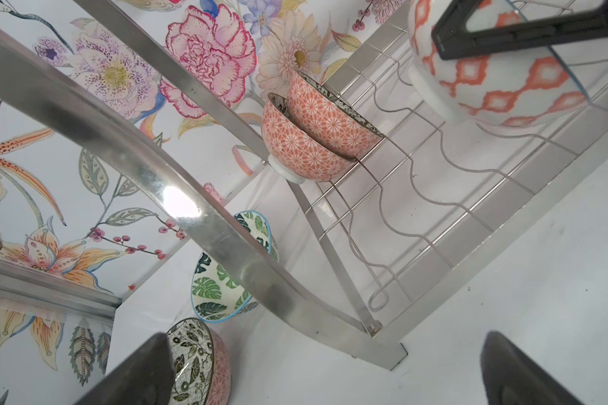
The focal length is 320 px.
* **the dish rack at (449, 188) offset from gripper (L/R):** 4.7 in to the right
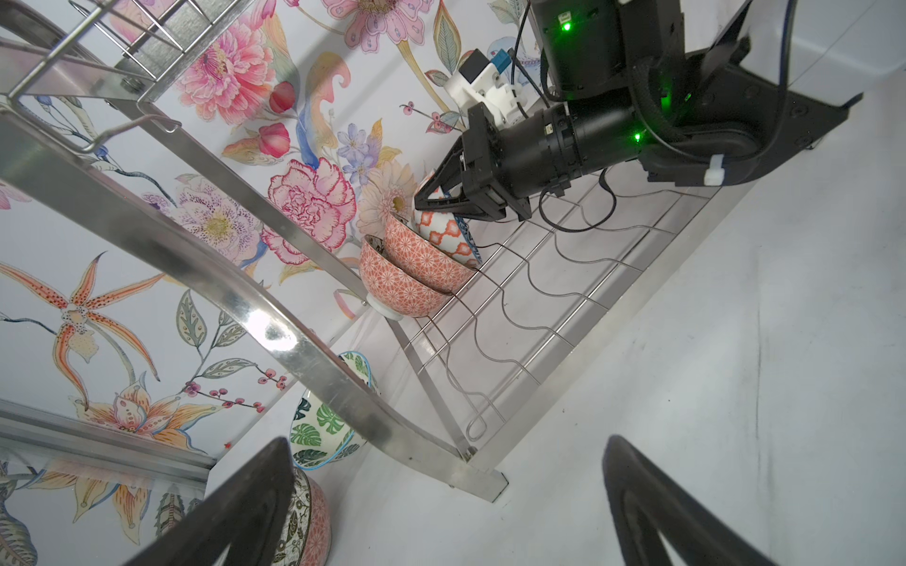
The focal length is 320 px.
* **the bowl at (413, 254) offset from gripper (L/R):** 1.4 in to the left
